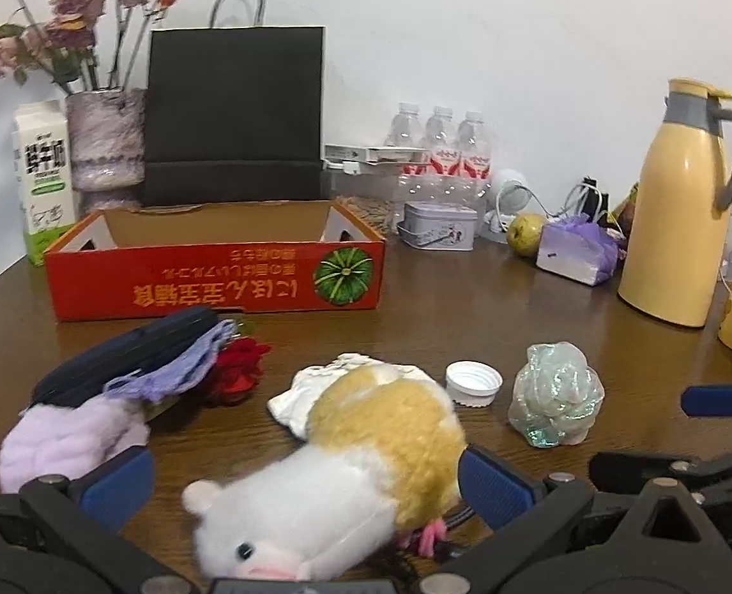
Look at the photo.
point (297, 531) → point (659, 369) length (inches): 16.3
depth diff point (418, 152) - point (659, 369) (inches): 10.8
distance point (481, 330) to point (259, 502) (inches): 13.3
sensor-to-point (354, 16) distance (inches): 27.8
